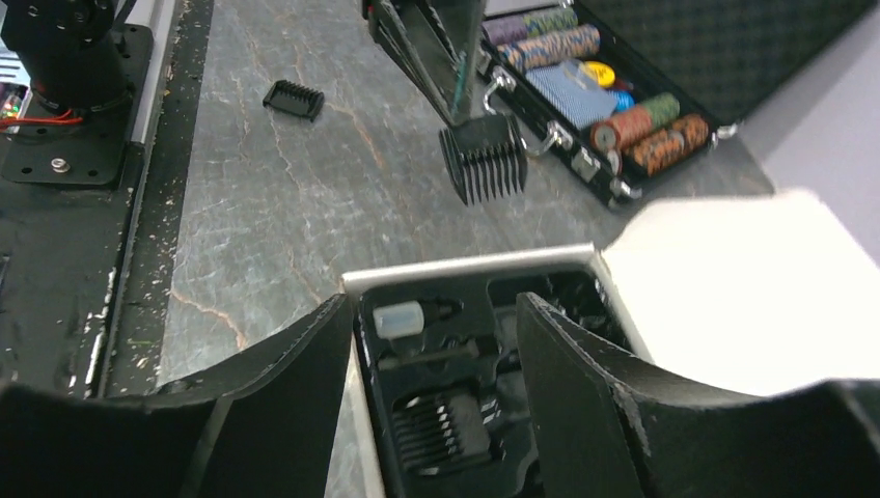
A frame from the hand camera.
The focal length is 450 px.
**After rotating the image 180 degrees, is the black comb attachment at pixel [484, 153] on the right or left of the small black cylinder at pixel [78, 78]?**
left

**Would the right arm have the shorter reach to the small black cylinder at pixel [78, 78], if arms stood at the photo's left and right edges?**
no

